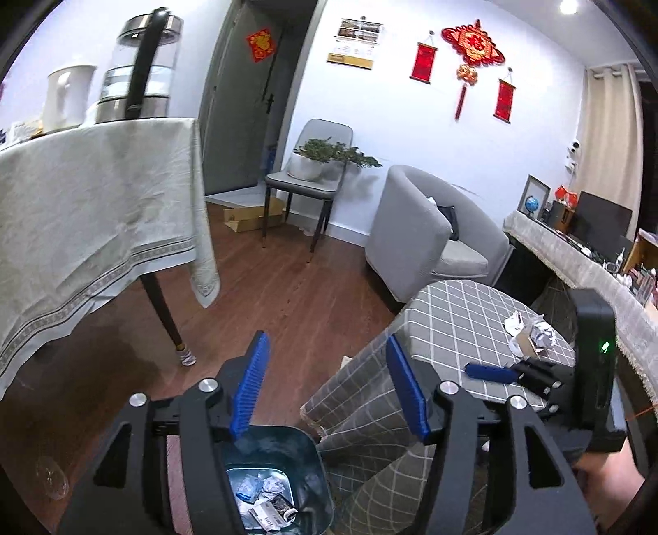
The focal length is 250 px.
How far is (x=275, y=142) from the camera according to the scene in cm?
265.1

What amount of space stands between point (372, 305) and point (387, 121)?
1198mm

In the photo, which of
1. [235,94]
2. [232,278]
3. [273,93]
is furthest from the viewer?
[273,93]

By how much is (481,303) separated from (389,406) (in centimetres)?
29.4

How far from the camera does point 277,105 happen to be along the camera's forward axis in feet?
7.65

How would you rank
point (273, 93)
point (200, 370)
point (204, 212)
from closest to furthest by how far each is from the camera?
point (204, 212), point (200, 370), point (273, 93)

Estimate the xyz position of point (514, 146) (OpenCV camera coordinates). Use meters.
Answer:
(1.333, -0.892, 1.258)

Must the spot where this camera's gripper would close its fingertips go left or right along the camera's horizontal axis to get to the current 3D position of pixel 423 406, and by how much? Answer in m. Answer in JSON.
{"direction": "right", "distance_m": 0.033}

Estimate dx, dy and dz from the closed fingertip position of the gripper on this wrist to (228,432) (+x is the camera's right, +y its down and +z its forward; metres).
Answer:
(-0.032, 0.017, -0.066)

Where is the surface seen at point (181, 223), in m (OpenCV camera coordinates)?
(-0.279, -0.094, 0.420)

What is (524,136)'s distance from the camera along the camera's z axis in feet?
3.91

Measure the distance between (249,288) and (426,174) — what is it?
125.3cm

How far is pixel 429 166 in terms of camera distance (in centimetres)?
150.4

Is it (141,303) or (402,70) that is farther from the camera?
(402,70)

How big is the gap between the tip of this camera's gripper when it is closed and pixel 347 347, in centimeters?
88.9

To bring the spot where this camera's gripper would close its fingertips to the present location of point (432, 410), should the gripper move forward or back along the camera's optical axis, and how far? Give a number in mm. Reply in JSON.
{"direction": "back", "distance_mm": 59}

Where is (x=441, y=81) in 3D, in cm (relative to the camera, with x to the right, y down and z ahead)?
(76.9, -128.1, 120.2)

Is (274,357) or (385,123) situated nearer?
(274,357)

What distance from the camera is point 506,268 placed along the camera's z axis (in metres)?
1.42

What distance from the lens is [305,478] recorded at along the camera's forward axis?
0.41 m

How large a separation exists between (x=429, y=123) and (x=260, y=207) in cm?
136.2

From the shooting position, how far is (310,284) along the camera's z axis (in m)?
1.30

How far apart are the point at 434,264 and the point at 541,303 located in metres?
1.17

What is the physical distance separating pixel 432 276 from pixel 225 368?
1.12 metres

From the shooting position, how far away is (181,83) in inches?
50.63

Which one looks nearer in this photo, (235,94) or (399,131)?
(399,131)

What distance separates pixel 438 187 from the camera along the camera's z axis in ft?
4.74
